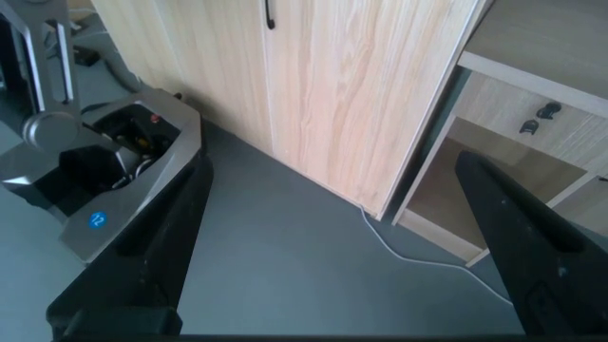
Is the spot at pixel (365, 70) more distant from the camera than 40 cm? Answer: yes
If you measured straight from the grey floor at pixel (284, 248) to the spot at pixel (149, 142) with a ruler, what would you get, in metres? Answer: Roughly 0.555 m.
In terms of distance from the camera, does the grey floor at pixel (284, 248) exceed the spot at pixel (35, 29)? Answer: yes
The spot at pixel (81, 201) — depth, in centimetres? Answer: Roughly 102.0 cm from the viewpoint.
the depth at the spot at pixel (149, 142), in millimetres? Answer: Somewhere near 1020 mm.
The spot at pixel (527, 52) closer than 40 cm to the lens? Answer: no
